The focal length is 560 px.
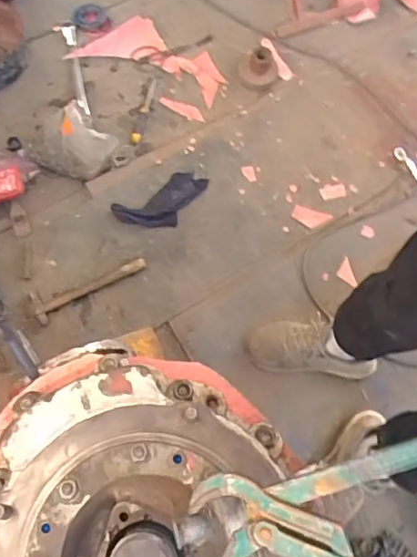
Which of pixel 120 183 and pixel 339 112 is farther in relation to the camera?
pixel 339 112

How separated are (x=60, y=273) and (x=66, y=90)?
1.834 feet

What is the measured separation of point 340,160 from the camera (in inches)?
60.46

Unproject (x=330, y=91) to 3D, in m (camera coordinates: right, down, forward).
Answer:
(0.345, -0.531, 1.616)

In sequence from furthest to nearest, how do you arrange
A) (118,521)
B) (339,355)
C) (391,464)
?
1. (339,355)
2. (118,521)
3. (391,464)

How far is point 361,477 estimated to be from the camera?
515mm

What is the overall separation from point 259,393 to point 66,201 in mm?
683

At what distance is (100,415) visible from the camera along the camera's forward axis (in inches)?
25.30

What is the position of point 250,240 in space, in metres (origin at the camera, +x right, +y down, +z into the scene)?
(0.106, -0.098, 1.436)

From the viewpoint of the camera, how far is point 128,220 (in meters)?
1.394

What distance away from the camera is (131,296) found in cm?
134.2

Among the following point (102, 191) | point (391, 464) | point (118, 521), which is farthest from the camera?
point (102, 191)

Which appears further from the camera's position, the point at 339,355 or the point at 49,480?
the point at 339,355

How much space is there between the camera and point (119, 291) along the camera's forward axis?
134.1cm

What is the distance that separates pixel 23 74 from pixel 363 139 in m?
0.949

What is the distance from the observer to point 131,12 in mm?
1698

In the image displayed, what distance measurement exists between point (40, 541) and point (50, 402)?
15.0 centimetres

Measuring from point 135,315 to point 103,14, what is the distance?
3.055ft

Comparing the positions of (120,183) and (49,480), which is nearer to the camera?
(49,480)

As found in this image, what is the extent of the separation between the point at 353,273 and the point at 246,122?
20.16 inches

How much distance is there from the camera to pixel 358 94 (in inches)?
63.62

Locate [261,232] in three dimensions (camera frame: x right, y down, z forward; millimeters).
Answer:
(135, -120, 1448)

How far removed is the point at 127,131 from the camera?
4.852ft
